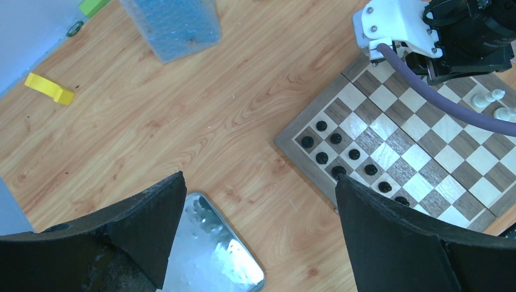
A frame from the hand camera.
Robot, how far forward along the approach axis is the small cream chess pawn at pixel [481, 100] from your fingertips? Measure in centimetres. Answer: 19.6 centimetres.
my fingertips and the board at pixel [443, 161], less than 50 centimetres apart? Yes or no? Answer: Yes.
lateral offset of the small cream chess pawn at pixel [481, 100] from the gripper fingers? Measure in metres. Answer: Right by 0.300 metres.
